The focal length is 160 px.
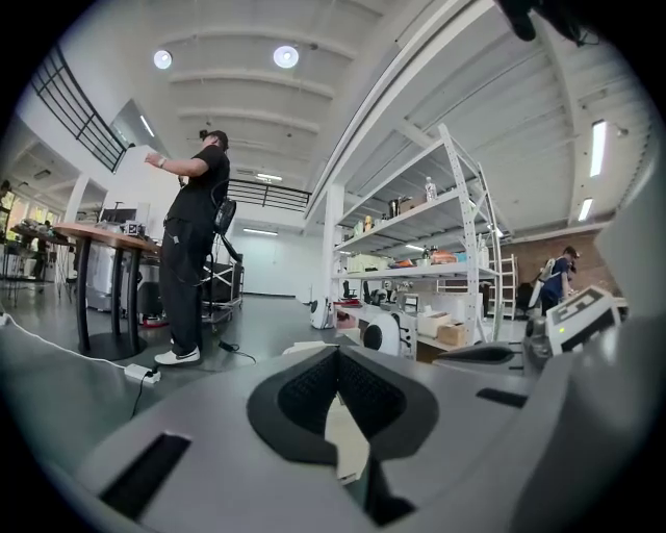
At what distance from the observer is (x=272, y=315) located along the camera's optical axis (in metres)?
2.279

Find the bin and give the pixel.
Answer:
(344, 437)

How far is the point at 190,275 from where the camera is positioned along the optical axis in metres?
0.744

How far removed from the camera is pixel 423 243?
4.967ft

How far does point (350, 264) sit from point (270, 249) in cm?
362.5

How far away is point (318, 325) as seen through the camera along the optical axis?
1792 millimetres

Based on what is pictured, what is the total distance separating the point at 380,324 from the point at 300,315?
1.878 metres

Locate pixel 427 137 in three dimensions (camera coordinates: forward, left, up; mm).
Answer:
(1441, -1137, 1597)

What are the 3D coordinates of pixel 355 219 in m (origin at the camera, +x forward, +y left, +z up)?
(2.070, -0.279, 0.655)

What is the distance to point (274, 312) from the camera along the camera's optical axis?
2.524 meters

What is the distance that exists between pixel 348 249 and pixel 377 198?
0.802 meters

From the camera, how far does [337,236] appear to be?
2330 millimetres

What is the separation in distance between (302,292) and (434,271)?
4395 mm

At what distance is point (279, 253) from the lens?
4693mm

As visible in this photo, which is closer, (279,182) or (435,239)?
(435,239)

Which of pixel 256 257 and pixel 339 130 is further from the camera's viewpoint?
pixel 256 257

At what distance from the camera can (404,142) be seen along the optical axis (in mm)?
1648

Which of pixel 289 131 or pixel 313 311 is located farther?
pixel 289 131
